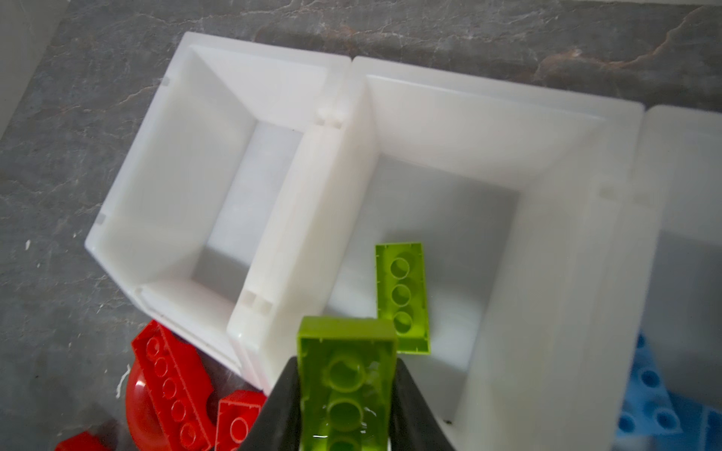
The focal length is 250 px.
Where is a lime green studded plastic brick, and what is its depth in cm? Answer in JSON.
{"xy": [347, 348], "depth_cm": 7.8}
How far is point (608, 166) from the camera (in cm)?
9.3
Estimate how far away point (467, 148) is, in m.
0.14
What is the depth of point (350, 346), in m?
0.08
